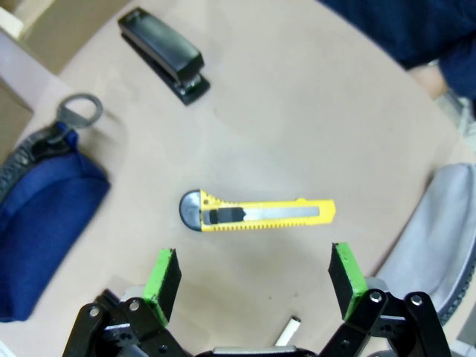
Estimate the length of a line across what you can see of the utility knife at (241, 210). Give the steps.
Physical size ≈ 15.3 cm
Edges: (179, 210), (335, 210)
Size in pixels = 335 − 179 = 156 px
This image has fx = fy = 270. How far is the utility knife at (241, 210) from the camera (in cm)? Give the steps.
Distance = focal length × physical size ÷ size in pixels = 270 × 15.3 ÷ 156 = 26.5 cm
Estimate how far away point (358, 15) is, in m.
0.32
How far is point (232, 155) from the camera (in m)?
0.26
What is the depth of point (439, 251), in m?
0.22
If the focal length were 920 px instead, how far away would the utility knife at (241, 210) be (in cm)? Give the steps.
Distance = focal length × physical size ÷ size in pixels = 920 × 15.3 ÷ 156 = 90.2 cm
